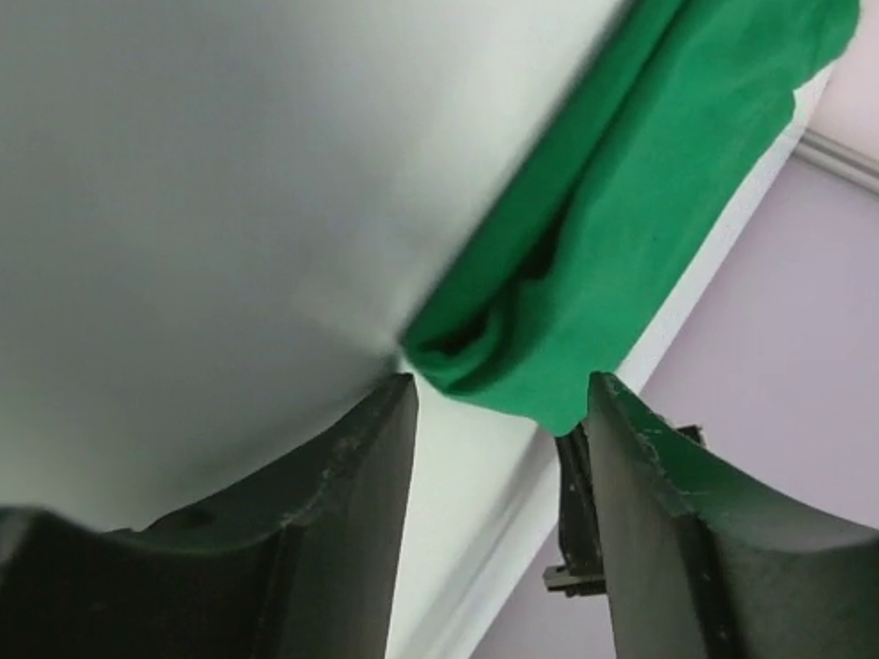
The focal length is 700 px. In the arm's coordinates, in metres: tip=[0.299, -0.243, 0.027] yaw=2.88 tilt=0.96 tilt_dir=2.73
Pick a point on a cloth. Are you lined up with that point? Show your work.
Cloth: at (743, 8)
Where the gripper would land, going straight down: (465, 357)
Error right in the picture ≈ 0.098 m
Error up in the picture ≈ 0.033 m
Picture right, in the arm's axes = (cos(yaw), sin(yaw)) = (cos(2.88), sin(2.88)) = (-0.966, 0.259)
Picture up, in the arm's axes = (-sin(yaw), cos(yaw)) = (-0.259, -0.966)
Move = error right × picture right + error up × picture up = 0.098 × (-0.966, 0.259) + 0.033 × (-0.259, -0.966) = (-0.103, -0.006) m
Target = tip + move = (0.299, -0.243) + (-0.103, -0.006) = (0.196, -0.249) m
Length of the move = √((-0.103)² + (-0.006)²) = 0.103 m
Lined up (within 0.02 m)? 0.103 ≥ 0.02, so no
